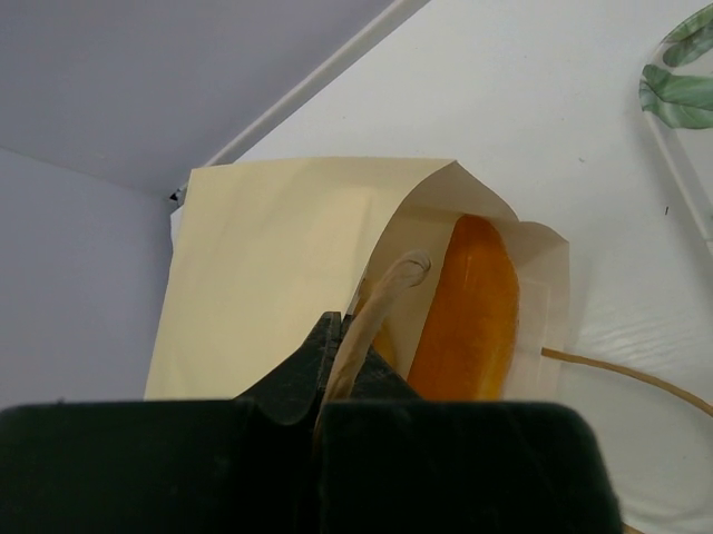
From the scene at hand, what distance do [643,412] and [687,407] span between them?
0.021 metres

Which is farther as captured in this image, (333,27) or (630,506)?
(333,27)

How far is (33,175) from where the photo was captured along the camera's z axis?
49.6 centimetres

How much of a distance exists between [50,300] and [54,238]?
0.075 metres

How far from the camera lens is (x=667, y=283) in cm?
24.3

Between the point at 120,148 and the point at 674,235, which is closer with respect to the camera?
the point at 674,235

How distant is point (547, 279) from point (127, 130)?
482 mm

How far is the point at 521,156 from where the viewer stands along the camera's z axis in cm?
30.9

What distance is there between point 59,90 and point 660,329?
0.550 metres

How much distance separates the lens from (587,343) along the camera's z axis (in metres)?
0.262

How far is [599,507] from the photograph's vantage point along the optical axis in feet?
0.096

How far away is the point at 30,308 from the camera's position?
0.442 metres

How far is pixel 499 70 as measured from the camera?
0.331 metres

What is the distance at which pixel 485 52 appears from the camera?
34.2 cm

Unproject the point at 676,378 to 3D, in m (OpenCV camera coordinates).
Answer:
(0.171, 0.057, 0.233)

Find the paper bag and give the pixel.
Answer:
(273, 250)

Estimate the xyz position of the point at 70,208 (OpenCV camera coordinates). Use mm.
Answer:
(-344, -77, 514)

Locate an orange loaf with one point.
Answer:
(468, 317)

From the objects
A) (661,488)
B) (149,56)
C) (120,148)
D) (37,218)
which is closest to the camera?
(661,488)
